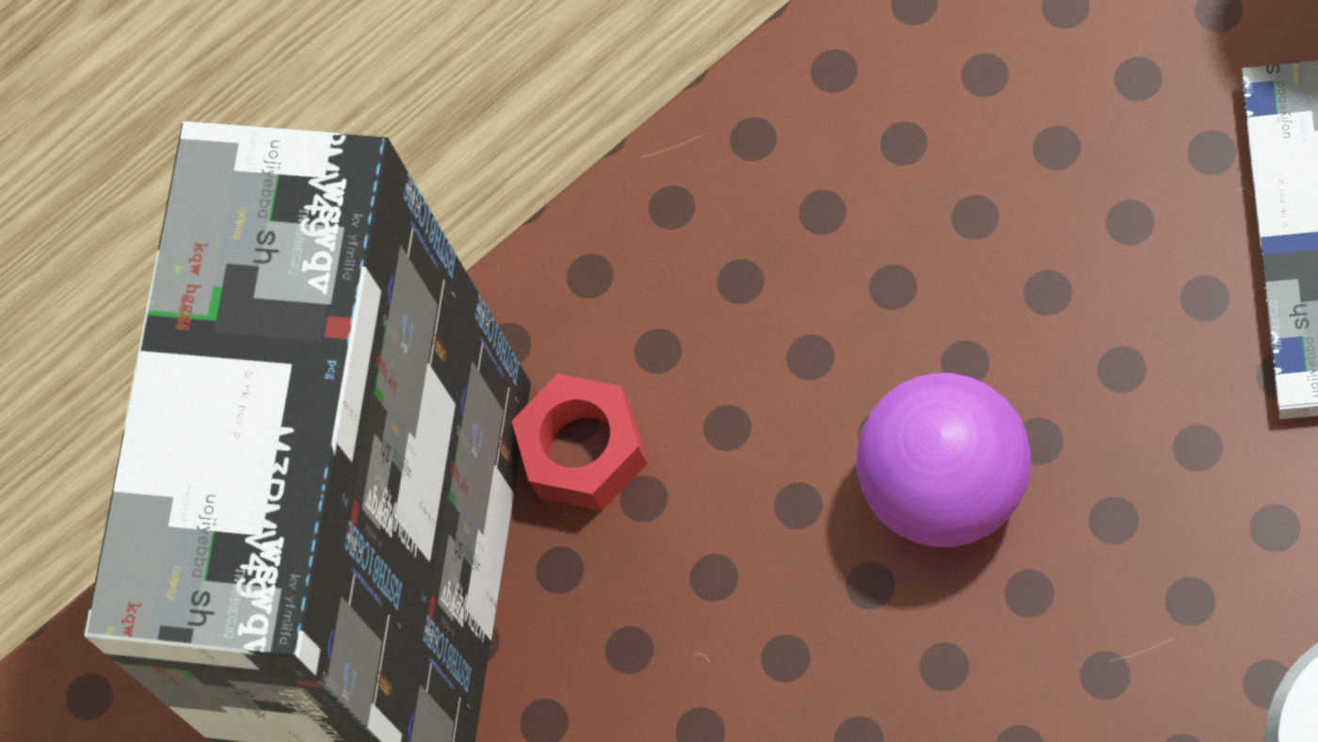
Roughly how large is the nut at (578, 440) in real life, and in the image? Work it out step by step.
Physical size ≈ 4.8 cm
Endpoints: (559, 373), (599, 510)
Size in pixels = √((599 - 559)² + (510 - 373)²) = 143 px
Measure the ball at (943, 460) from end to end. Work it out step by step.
Physical size ≈ 5.6 cm
Endpoints: (857, 460), (1030, 460)
Size in pixels = 1030 - 857 = 173 px
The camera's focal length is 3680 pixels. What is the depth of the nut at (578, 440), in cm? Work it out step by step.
Distance = focal length × physical size / size in pixels = 3680 × 4.8 / 143 = 123.5 cm
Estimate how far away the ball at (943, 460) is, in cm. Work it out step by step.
Distance = focal length × physical size / size in pixels = 3680 × 5.6 / 173 = 119.1 cm
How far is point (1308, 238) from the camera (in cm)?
122.6
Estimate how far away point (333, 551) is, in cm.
103.2
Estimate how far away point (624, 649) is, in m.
1.229
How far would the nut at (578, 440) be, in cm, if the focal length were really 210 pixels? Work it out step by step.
Distance = focal length × physical size / size in pixels = 210 × 4.8 / 143 = 7.0 cm
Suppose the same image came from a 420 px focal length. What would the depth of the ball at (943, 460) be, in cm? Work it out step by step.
Distance = focal length × physical size / size in pixels = 420 × 5.6 / 173 = 13.6 cm
